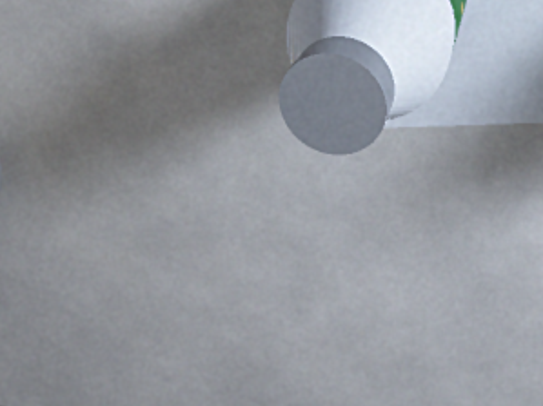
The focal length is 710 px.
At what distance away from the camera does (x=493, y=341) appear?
0.416 m

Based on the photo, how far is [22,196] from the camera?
0.469m

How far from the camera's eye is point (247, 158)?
1.309 feet

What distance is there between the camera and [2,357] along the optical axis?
57.0cm

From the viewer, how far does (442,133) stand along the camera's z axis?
35.3 cm
